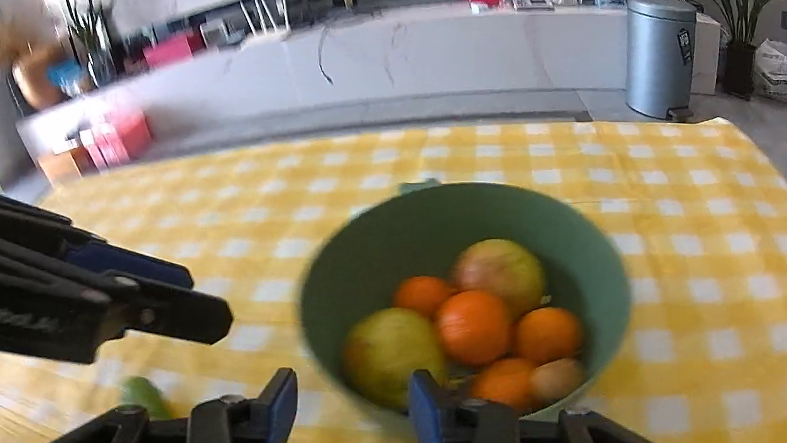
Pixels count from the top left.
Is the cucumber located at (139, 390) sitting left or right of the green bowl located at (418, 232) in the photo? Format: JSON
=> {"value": "left"}
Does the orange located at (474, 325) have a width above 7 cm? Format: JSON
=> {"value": false}
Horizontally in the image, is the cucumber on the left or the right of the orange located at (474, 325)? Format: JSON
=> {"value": "left"}
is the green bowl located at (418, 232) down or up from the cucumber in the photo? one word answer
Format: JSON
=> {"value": "up"}
